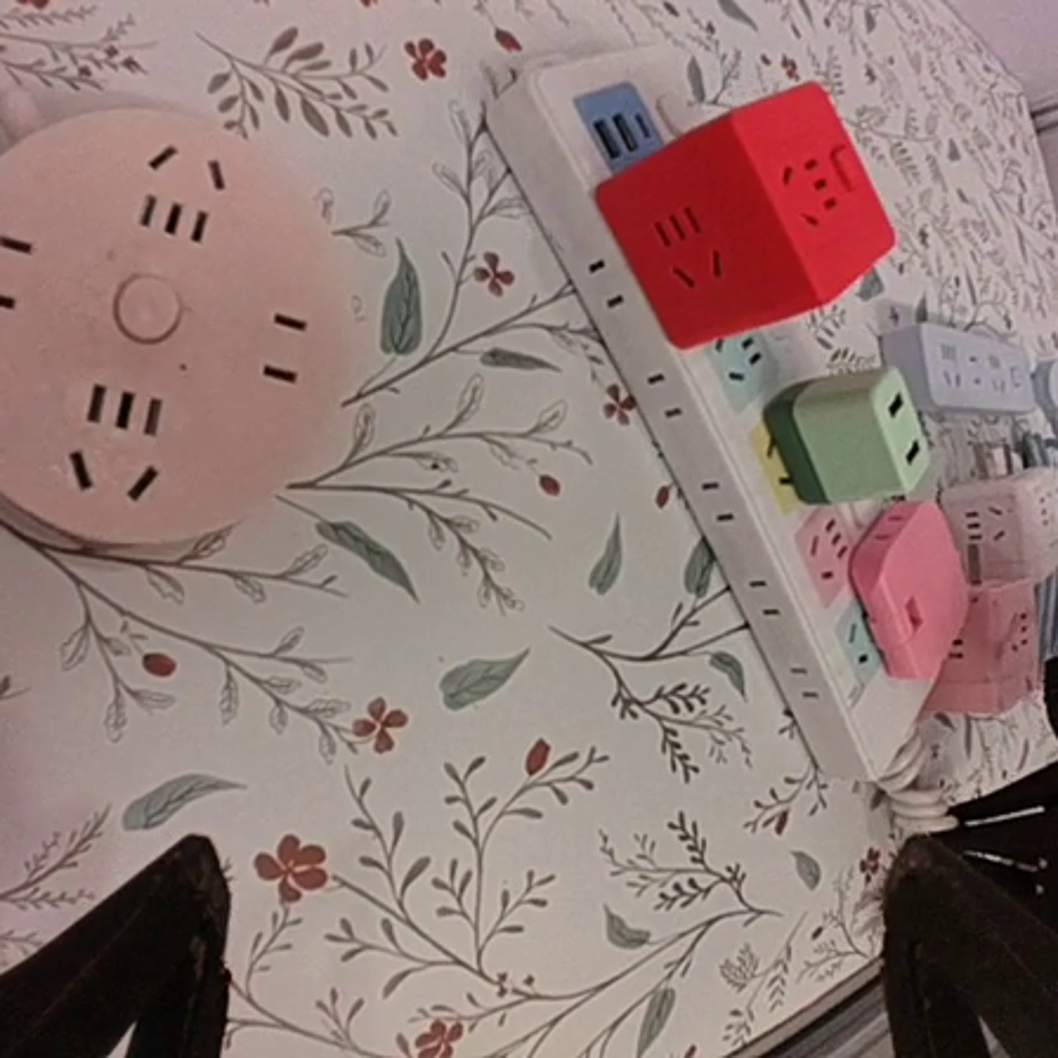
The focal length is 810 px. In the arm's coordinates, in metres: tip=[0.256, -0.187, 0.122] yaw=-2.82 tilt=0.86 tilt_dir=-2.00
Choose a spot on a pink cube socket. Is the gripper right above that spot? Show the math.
Pink cube socket: pixel (905, 563)
Where the gripper would land: (258, 745)
Gap right in the picture ~ 0.232 m
Gap up in the picture ~ 0.051 m
Picture right, in the arm's axes = (cos(yaw), sin(yaw)) = (cos(-2.82), sin(-2.82)) = (-0.949, -0.316)
Picture up, in the arm's axes = (-sin(yaw), cos(yaw)) = (0.316, -0.949)
Move = gap right * picture right + gap up * picture up = 0.232 * (-0.949, -0.316) + 0.051 * (0.316, -0.949) = (-0.204, -0.122) m
Goal = tip + move = (0.256, -0.187) + (-0.204, -0.122) = (0.052, -0.309) m
Distance to move = sqrt((-0.204)**2 + (-0.122)**2) = 0.238 m
Lined up (within 0.02 m)? 0.238 >= 0.02, so no
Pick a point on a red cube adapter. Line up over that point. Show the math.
Red cube adapter: pixel (747, 220)
Where the gripper would land: (258, 745)
Gap right in the picture ~ 0.103 m
Gap up in the picture ~ 0.143 m
Picture right, in the arm's axes = (cos(yaw), sin(yaw)) = (cos(-2.82), sin(-2.82)) = (-0.949, -0.316)
Picture up, in the arm's axes = (-sin(yaw), cos(yaw)) = (0.316, -0.949)
Move = gap right * picture right + gap up * picture up = 0.103 * (-0.949, -0.316) + 0.143 * (0.316, -0.949) = (-0.053, -0.168) m
Goal = tip + move = (0.256, -0.187) + (-0.053, -0.168) = (0.203, -0.355) m
Distance to move = sqrt((-0.053)**2 + (-0.168)**2) = 0.176 m
Lined up to begin with (within 0.02 m)? 0.176 >= 0.02, so no
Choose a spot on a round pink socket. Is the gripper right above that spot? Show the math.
Round pink socket: pixel (140, 315)
Where the gripper would land: (258, 745)
Gap right in the picture ~ -0.041 m
Gap up in the picture ~ 0.096 m
Picture right, in the arm's axes = (cos(yaw), sin(yaw)) = (cos(-2.82), sin(-2.82)) = (-0.949, -0.316)
Picture up, in the arm's axes = (-sin(yaw), cos(yaw)) = (0.316, -0.949)
Move = gap right * picture right + gap up * picture up = -0.041 * (-0.949, -0.316) + 0.096 * (0.316, -0.949) = (0.069, -0.078) m
Goal = tip + move = (0.256, -0.187) + (0.069, -0.078) = (0.325, -0.265) m
Distance to move = sqrt(0.069**2 + (-0.078)**2) = 0.104 m
Lined up (within 0.02 m)? 0.104 >= 0.02, so no
